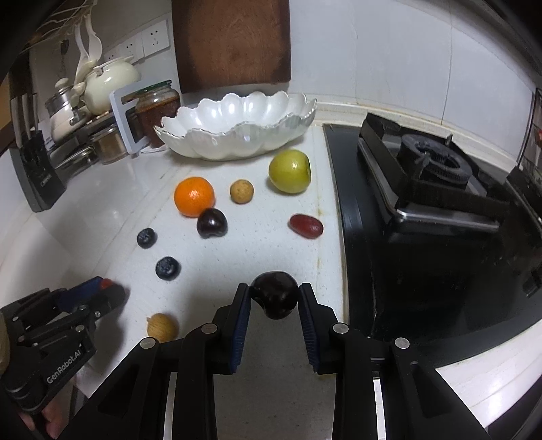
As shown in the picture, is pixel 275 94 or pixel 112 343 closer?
pixel 112 343

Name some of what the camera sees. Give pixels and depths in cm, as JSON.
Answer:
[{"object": "black gas stove", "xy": [440, 203], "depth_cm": 16.5}, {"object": "dark cherry", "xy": [275, 299], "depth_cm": 10.9}]

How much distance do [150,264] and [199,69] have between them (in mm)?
447

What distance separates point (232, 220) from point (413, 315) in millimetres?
187

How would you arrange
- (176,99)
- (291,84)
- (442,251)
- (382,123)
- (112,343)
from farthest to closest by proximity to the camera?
(291,84) → (176,99) → (382,123) → (442,251) → (112,343)

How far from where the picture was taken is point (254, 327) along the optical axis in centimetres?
13.5

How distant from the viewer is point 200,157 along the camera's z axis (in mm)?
297

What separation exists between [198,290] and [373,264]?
0.144m

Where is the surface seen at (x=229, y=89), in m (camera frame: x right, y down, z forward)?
(-0.106, -0.348, 0.412)

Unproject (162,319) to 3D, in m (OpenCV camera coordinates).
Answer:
(-0.077, 0.060, 0.121)

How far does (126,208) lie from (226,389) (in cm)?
26.6

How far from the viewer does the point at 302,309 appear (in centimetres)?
9.8

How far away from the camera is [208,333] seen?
0.230 ft

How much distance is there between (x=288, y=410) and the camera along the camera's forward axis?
0.093 meters

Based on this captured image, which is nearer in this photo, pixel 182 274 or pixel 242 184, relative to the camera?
pixel 182 274

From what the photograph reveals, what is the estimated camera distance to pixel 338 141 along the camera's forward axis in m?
0.330

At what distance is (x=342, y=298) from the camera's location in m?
0.146

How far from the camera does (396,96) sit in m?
0.357
